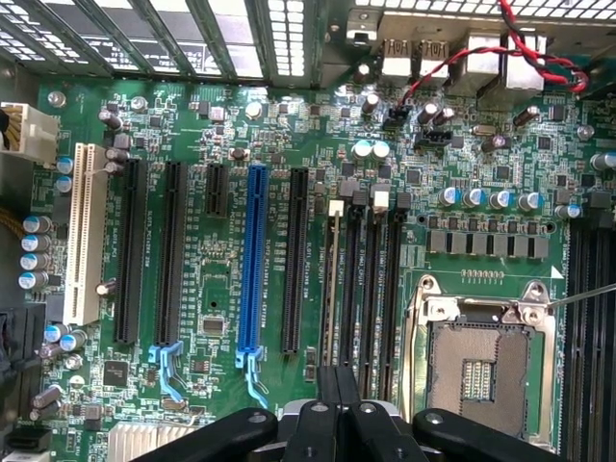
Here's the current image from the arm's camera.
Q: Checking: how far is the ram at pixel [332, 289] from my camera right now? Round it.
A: Estimated at 0.19 metres.
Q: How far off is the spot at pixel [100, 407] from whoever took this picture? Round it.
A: Maybe 0.19 metres.
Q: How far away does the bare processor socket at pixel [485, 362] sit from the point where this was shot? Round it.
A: Maybe 0.19 metres.
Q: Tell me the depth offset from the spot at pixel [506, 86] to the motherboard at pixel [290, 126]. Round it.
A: Roughly 0.03 metres farther from the camera.
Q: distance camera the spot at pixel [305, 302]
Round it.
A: The camera is 0.19 metres from the spot at pixel [305, 302].
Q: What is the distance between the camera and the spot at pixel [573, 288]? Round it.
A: It's 0.19 metres away.
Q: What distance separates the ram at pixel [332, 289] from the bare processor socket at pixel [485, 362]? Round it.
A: About 0.09 metres apart.
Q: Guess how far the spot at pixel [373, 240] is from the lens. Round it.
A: About 0.19 metres.
